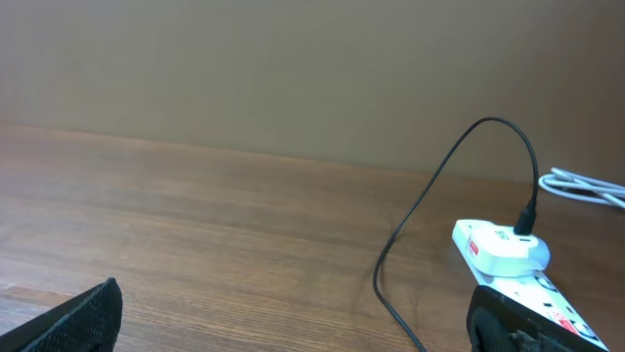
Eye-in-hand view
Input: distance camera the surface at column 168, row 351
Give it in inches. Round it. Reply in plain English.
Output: The range from the camera to the surface at column 168, row 351 is 11 in.
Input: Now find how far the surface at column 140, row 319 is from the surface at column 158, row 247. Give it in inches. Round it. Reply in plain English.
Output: As the crow flies, the surface at column 158, row 247 to the surface at column 140, row 319 is 4 in.
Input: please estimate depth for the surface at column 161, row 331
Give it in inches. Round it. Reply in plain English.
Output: From the viewpoint of this photo, the surface at column 161, row 331 is 12 in away.
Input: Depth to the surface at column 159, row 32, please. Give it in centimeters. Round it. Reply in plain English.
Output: The distance between the lens and the surface at column 159, row 32 is 57 cm.
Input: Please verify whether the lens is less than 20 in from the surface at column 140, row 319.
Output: Yes
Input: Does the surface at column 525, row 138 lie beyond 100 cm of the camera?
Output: No
